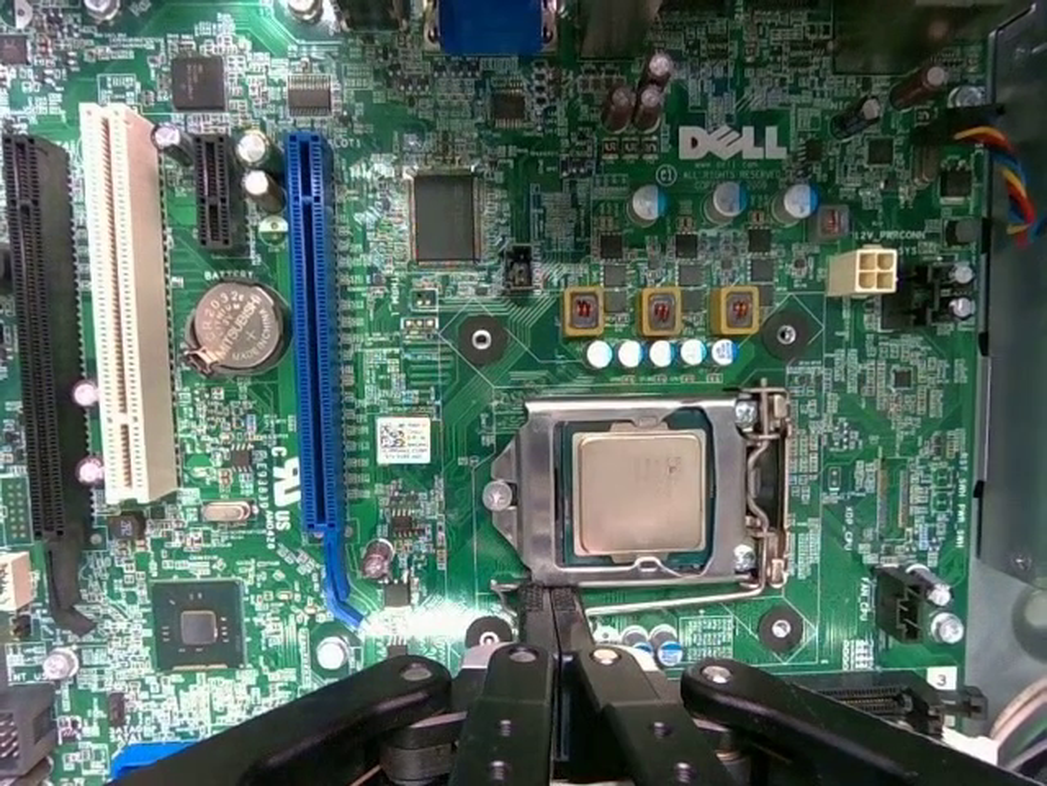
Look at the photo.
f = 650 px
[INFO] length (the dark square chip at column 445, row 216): 2.0 cm
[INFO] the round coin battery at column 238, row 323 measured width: 2.3 cm
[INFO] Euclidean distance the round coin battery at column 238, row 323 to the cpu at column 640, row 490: 10.2 cm
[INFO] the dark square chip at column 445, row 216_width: 1.4 cm
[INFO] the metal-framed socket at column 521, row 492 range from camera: 15.8 cm
